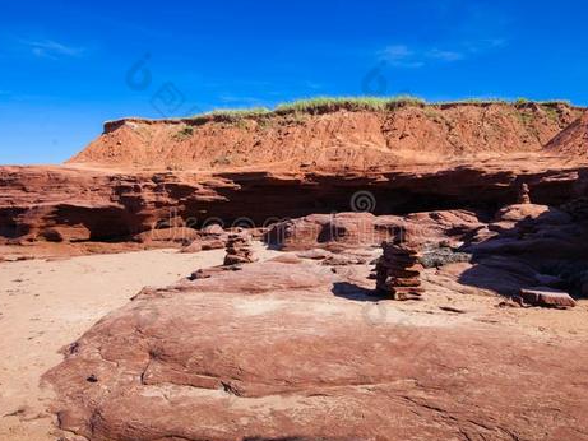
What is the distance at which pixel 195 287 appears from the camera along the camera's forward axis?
862 centimetres

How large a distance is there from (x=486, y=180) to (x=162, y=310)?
17.6m

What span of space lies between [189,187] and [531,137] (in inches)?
864

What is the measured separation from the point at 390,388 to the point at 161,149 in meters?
30.7

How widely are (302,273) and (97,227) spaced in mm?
16088

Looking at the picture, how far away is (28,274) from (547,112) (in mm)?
31668

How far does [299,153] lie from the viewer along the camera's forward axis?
28558mm

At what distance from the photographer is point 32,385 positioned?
5515 millimetres

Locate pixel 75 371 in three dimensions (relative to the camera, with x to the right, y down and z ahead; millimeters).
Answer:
(-2798, 1939, 5636)

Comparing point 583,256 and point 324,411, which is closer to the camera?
point 324,411

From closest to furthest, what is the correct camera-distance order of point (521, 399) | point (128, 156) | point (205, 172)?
point (521, 399)
point (205, 172)
point (128, 156)

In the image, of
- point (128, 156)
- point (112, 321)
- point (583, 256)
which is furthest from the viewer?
point (128, 156)

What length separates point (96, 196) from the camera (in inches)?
856

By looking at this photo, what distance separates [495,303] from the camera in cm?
784

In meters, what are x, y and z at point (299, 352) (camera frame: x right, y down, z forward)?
(0.06, 1.61, 5.35)

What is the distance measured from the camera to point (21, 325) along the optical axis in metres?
8.38

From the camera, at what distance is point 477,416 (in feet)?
13.1

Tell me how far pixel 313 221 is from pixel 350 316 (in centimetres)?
1115

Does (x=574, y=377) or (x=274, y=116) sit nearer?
(x=574, y=377)

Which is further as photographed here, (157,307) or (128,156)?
(128,156)

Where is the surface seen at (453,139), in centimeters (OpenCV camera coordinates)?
(1032, -524, 2853)

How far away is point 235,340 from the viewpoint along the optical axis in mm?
5655

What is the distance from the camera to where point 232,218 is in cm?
2339
